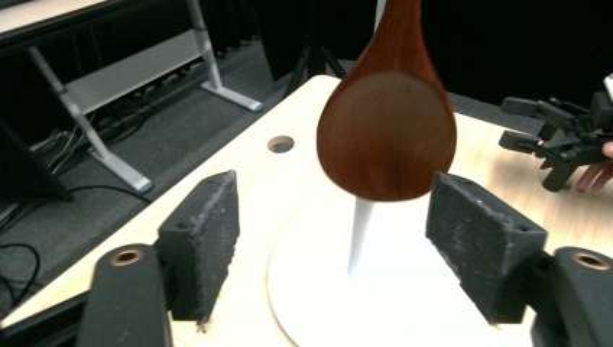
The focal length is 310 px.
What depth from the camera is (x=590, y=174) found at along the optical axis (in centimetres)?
43.4

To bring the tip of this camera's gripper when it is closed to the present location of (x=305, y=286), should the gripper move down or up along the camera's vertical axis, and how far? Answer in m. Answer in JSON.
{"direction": "down", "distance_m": 0.126}

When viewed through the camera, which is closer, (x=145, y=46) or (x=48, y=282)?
(x=48, y=282)

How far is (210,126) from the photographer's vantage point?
1.79m

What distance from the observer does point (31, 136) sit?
1717mm

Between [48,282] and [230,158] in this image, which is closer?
[230,158]

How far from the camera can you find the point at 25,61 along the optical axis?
155.9 centimetres

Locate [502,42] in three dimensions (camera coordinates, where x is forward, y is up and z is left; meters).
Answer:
(1.178, 0.497, -0.740)

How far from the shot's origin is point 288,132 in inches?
23.48

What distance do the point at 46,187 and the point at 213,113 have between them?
0.90 metres

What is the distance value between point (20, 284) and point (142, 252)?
5.123ft

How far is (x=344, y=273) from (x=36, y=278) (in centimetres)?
136.2

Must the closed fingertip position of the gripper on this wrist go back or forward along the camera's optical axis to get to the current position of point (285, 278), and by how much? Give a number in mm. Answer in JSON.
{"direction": "forward", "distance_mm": 263}

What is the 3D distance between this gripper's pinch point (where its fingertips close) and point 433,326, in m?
0.30

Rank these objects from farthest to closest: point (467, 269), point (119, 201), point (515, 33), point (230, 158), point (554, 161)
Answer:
point (119, 201), point (515, 33), point (230, 158), point (554, 161), point (467, 269)

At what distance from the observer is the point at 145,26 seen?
185.0cm

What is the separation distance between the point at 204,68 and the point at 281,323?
2274 mm

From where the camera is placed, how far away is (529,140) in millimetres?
391

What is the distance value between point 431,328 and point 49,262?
1458 millimetres

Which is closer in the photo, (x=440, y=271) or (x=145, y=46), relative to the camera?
(x=440, y=271)

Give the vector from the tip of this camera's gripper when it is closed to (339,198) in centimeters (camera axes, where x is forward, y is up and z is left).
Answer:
(34.7, -2.9, -3.8)

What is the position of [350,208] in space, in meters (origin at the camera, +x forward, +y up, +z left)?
(0.448, -0.050, -0.062)

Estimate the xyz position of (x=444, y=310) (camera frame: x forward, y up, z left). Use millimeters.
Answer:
(348, -152, -154)

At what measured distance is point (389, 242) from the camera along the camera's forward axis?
1.333ft

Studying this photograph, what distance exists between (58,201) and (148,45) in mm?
1039

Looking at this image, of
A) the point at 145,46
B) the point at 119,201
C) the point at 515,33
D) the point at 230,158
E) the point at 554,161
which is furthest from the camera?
the point at 145,46

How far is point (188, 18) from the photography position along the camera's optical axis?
81.17 inches
